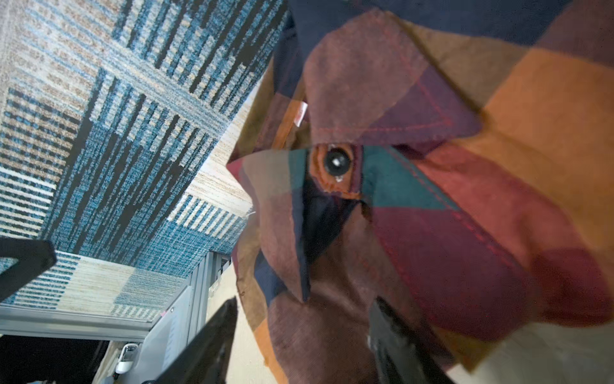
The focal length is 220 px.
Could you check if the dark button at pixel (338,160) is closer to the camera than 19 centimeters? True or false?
true

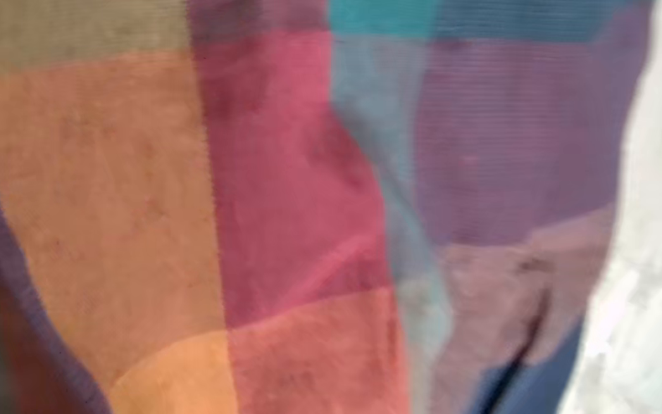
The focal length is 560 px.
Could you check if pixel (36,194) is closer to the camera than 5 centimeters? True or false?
false

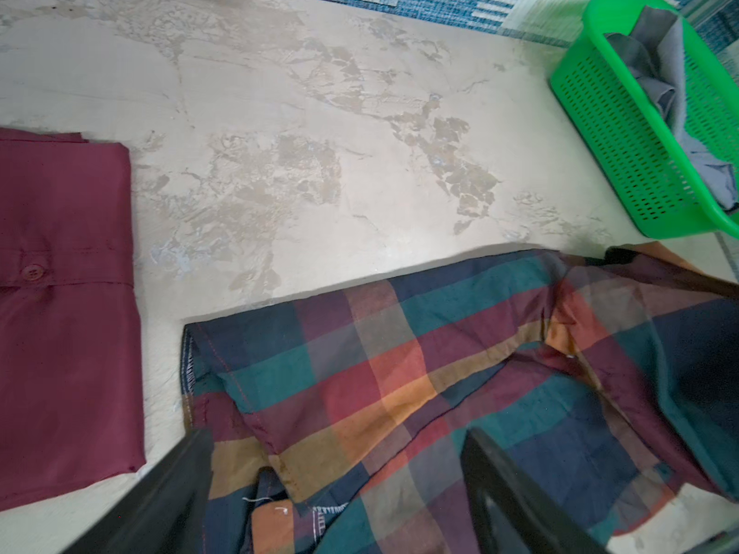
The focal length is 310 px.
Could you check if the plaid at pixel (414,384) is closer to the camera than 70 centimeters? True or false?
true

